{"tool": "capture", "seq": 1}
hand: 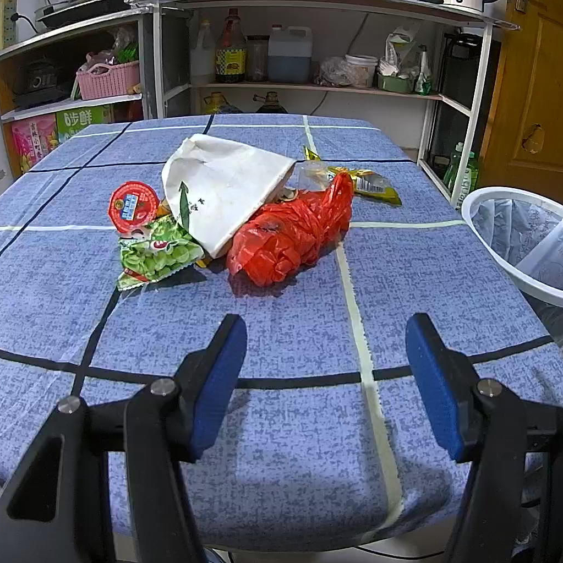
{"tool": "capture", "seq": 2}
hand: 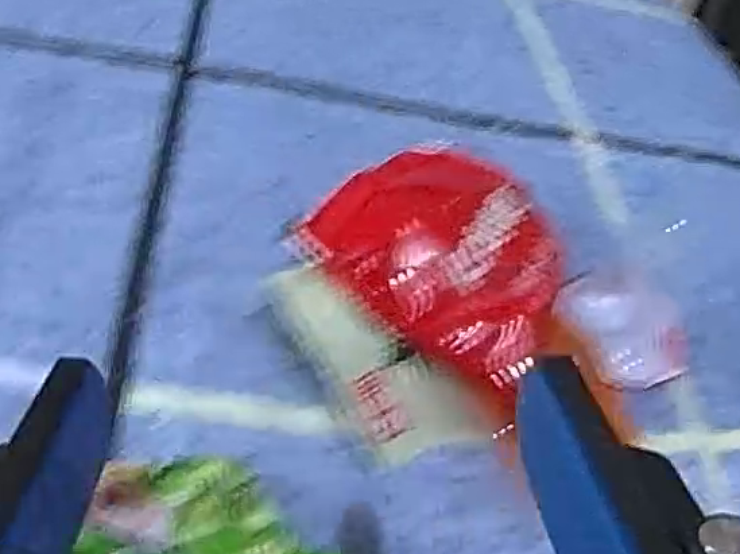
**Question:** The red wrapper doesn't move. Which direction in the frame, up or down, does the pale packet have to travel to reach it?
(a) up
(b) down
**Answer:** a

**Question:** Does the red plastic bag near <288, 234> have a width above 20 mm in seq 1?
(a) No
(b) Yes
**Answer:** b

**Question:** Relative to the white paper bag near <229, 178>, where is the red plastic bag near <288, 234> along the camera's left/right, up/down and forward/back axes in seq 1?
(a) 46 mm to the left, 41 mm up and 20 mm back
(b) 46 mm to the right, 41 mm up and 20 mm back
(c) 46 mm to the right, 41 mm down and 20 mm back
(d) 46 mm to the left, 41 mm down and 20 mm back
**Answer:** c

